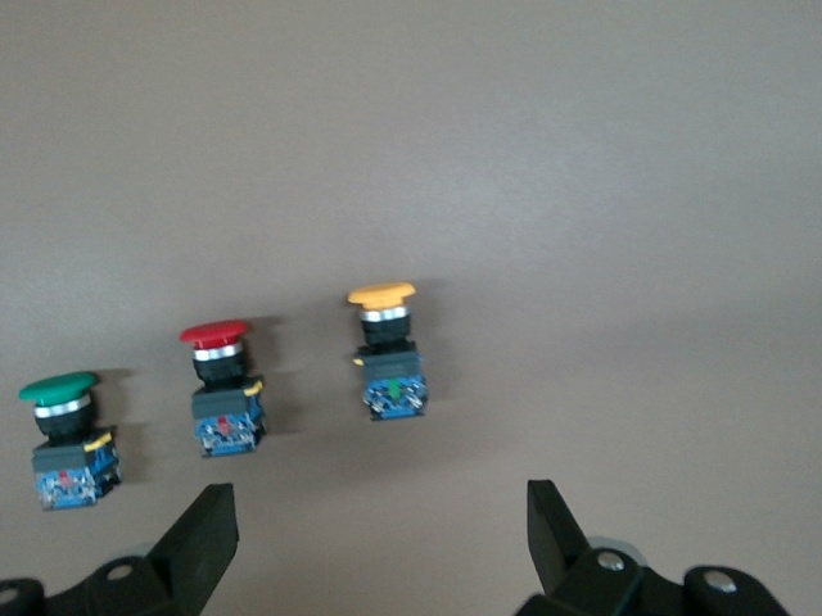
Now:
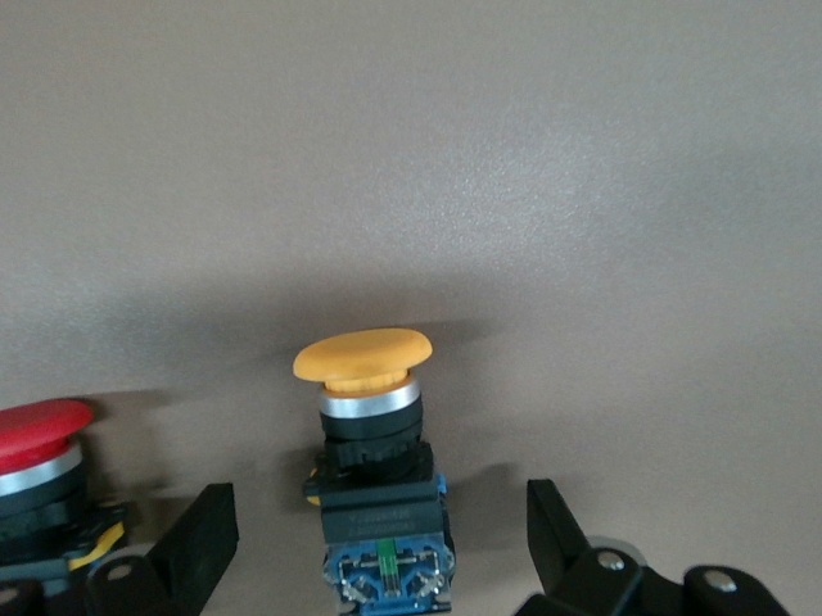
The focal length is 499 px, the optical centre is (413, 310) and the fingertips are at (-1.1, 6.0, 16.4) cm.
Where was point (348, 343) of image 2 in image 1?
[373, 287]
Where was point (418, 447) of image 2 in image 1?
[408, 339]
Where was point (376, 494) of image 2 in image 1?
[387, 358]
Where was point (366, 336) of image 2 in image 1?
[382, 284]
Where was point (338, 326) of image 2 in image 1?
[367, 280]
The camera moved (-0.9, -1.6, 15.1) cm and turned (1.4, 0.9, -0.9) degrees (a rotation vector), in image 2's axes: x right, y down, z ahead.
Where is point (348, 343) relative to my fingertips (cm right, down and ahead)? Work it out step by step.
Match in image 1: (373, 287)
Lens distortion: small
Without the rotation = (373, 287) rotated by (-1.4, -0.9, 0.9) degrees = (365, 298)
Parallax in y = 298 − 343 = -45 px
Pixels from centre = 298 − 310 = -12 px
Depth = (focal length × move down − pixels from centre × move ahead) / parallax = (499 × (-1.6) − (-12) × 15.1) / (-45) = (-798.4 − (-181.2)) / (-45) = -617.2 / (-45) = 13.7 cm
Right of the camera = (x − centre x) × depth / focal length = (348 − 413) × 13.7 / 499 = -1.8 cm
Down from the camera = (y − centre y) × depth / focal length = (343 − 310) × 13.7 / 499 = 0.9 cm
Offset = (right, down, depth) − fingertips = (-1.8, 0.9, 13.7) − (-1.1, 6.0, 16.4) = (-0.7, -5.1, -2.7) cm
Between the fingers? no
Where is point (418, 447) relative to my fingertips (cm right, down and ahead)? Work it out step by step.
Match in image 1: (408, 339)
Lens distortion: small
Without the rotation = (408, 339) rotated by (-1.4, -0.9, 0.9) degrees = (400, 351)
Parallax in y = 351 − 447 = -96 px
Pixels from centre = 351 − 310 = 41 px
Depth = (focal length × move down − pixels from centre × move ahead) / parallax = (499 × (-1.6) − 41 × 15.1) / (-96) = (-798.4 − 619.1) / (-96) = -1417.5 / (-96) = 14.8 cm
Right of the camera = (x − centre x) × depth / focal length = (418 − 413) × 14.8 / 499 = 0.1 cm
Down from the camera = (y − centre y) × depth / focal length = (447 − 310) × 14.8 / 499 = 4.1 cm
Offset = (right, down, depth) − fingertips = (0.1, 4.1, 14.8) − (-1.1, 6.0, 16.4) = (1.2, -1.9, -1.6) cm
Between the fingers? no
